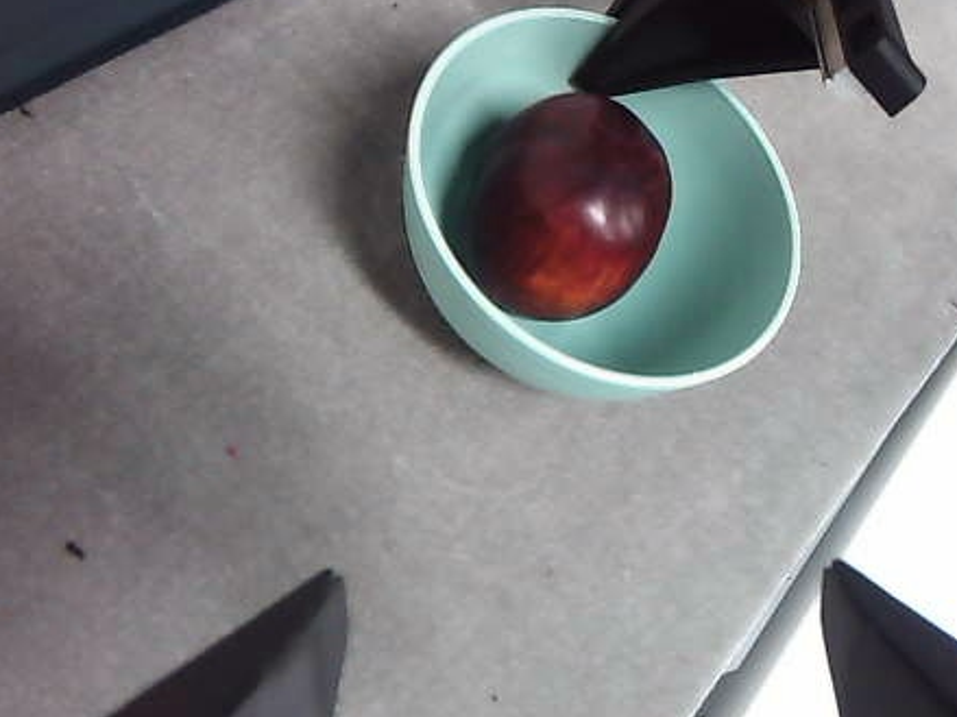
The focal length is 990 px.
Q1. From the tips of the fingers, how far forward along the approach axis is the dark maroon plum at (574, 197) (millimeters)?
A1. ~158mm

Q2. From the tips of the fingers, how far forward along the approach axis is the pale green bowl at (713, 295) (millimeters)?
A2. ~188mm

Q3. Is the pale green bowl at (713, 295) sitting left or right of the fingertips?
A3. Right

